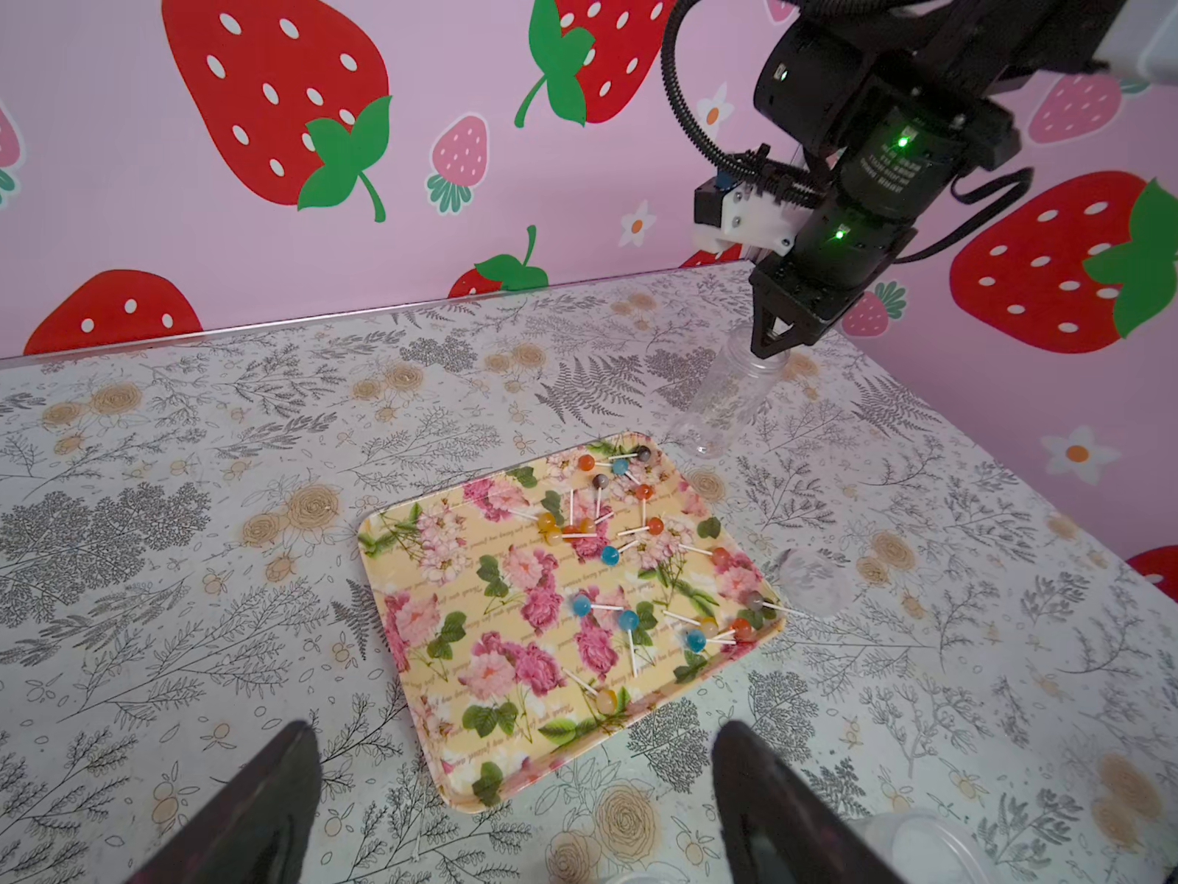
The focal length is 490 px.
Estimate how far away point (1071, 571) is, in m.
0.48
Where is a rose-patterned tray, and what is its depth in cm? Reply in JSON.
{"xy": [476, 584], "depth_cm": 38.2}
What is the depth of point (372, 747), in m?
0.31
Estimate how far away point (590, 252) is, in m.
0.70
